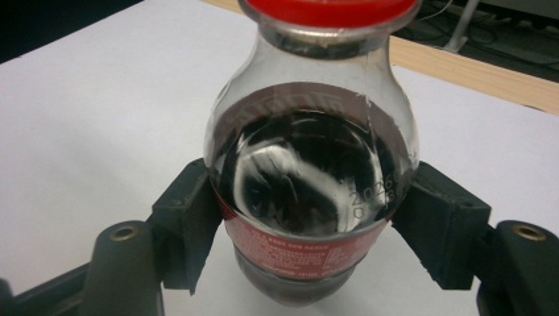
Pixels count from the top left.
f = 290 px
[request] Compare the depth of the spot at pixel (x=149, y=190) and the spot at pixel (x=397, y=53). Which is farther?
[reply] the spot at pixel (x=397, y=53)
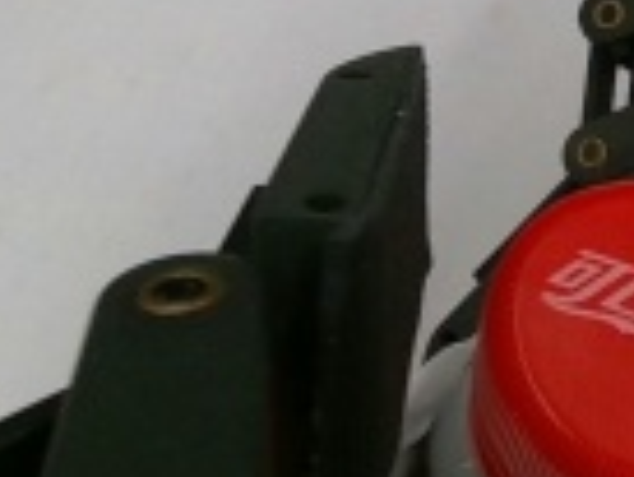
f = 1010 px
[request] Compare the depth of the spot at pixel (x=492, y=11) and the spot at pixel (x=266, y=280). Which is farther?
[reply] the spot at pixel (x=492, y=11)
